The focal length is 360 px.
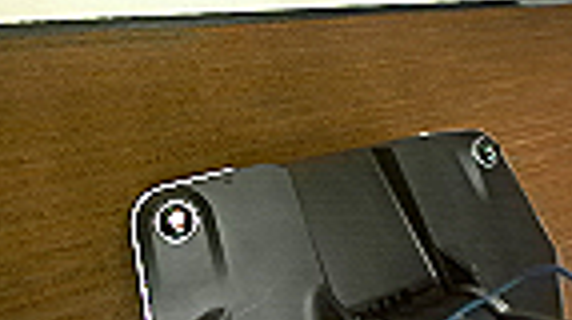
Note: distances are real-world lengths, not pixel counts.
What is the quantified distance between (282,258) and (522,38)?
0.986 metres

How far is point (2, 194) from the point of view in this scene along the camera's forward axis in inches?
24.46

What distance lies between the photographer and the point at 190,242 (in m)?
0.459

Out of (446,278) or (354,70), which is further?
(354,70)

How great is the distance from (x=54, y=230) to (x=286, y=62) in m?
0.588

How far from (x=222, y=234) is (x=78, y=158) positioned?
1.078 ft

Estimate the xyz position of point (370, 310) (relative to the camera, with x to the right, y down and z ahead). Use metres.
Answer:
(0.116, 0.208, 0.501)

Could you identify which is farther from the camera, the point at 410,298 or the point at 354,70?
the point at 354,70

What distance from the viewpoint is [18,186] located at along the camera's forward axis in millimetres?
614

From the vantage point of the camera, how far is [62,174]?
23.79 inches

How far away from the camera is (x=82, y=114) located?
695 millimetres

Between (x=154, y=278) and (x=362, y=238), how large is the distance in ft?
1.001

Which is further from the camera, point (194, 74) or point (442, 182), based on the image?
point (194, 74)

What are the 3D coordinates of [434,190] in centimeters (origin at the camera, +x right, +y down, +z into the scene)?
(24.1, 4.9, 59.6)

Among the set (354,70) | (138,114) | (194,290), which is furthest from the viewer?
(354,70)

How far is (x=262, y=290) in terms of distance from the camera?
18.09 inches

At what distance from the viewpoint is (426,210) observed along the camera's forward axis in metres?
0.575

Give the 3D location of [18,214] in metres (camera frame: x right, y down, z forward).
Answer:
(-0.481, 0.097, 0.641)

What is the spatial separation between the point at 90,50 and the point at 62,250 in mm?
425

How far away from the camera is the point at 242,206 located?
1.635 ft

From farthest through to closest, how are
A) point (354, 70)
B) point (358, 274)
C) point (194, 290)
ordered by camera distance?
point (354, 70)
point (358, 274)
point (194, 290)

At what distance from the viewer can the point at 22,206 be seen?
2.083ft

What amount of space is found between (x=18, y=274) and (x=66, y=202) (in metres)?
0.161
